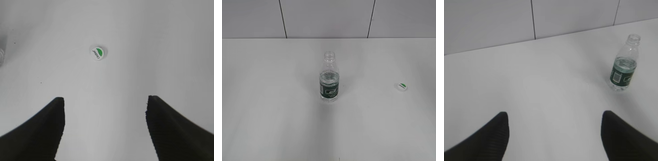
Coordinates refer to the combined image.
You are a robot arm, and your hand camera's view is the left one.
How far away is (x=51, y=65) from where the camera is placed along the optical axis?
0.385 meters

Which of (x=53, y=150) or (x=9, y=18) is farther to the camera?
(x=9, y=18)

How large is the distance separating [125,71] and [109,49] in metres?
0.062

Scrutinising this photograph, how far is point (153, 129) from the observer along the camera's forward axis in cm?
10.7

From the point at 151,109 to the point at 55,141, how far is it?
6.5 centimetres

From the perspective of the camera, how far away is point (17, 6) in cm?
39.2

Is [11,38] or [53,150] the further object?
[11,38]

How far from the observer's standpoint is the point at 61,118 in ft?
0.371

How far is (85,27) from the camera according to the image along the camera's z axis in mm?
384

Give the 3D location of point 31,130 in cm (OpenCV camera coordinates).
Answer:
(-3.5, 2.6, 7.7)

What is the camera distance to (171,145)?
82 millimetres

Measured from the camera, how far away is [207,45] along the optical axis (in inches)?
14.77

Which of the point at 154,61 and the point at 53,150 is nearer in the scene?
the point at 53,150

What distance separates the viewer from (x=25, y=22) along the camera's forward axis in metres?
0.390

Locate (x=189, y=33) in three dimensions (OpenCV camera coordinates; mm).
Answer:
(185, -93, 377)

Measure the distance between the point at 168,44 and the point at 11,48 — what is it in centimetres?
36.6
